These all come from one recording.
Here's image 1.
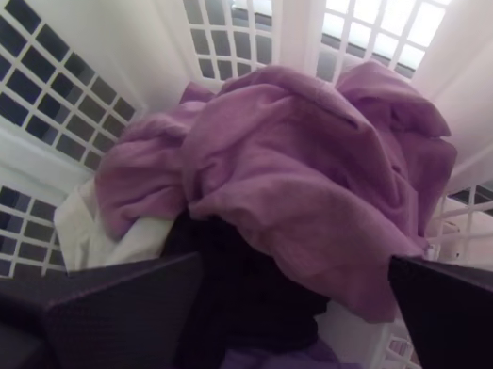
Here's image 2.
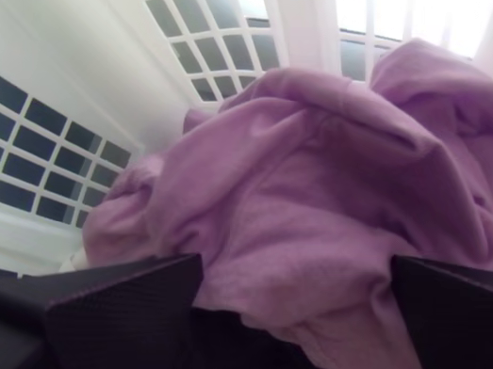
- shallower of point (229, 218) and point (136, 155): point (229, 218)
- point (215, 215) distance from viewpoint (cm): 11.9
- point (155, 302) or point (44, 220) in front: point (155, 302)
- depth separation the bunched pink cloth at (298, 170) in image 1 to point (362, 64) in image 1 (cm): 3.3
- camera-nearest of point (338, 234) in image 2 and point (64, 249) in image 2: point (338, 234) in image 2
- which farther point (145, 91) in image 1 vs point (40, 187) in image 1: point (145, 91) in image 1
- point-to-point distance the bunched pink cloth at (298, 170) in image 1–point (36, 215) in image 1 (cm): 24.0
